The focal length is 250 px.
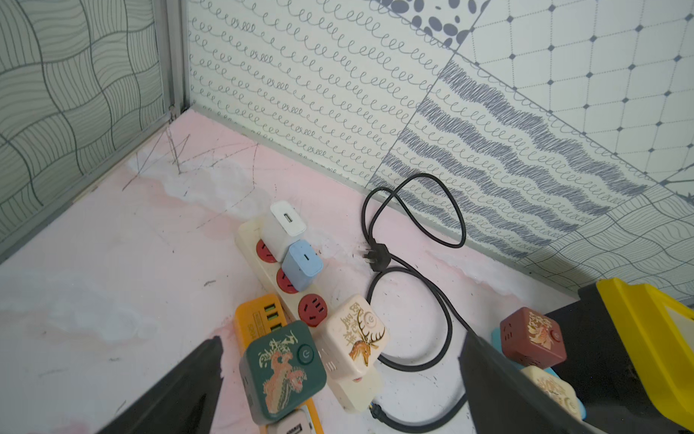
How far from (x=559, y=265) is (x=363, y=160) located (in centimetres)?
52.5

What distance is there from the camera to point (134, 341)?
25.3 centimetres

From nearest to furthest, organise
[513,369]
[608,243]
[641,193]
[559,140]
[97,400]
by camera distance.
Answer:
[513,369] → [97,400] → [559,140] → [641,193] → [608,243]

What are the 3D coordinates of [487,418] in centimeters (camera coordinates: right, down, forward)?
(4.5, 6.1, 8.5)

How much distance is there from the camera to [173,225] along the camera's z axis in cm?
32.9

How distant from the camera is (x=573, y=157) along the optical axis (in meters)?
0.422

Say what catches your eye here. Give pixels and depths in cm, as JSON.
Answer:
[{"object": "socket strip", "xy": [247, 235], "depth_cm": 33.3}]

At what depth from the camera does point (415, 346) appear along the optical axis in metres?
0.377

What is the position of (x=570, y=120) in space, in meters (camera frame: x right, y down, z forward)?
(0.337, -0.137, 0.384)

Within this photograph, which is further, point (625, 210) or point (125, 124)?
point (625, 210)

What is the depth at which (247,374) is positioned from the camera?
0.698 feet

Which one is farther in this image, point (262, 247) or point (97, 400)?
point (262, 247)

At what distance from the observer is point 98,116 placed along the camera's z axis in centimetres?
33.4

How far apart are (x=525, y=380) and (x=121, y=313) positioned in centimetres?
34.3

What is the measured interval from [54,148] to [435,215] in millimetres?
612

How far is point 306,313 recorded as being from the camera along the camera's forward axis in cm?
30.7

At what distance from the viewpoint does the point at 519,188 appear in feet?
1.577

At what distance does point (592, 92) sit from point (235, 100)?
561 millimetres
